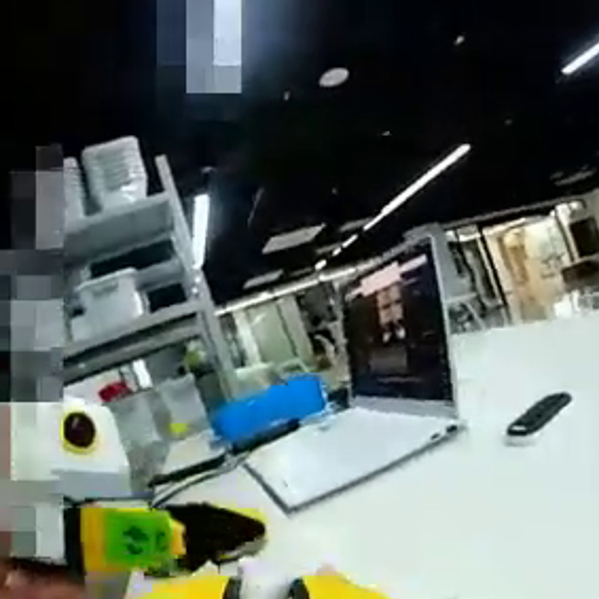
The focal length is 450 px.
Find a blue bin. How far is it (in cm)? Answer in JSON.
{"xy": [299, 396], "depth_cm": 106.8}
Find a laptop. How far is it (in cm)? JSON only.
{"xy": [403, 396], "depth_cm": 66.0}
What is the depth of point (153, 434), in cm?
206.1
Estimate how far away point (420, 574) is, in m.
0.277
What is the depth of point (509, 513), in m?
0.305
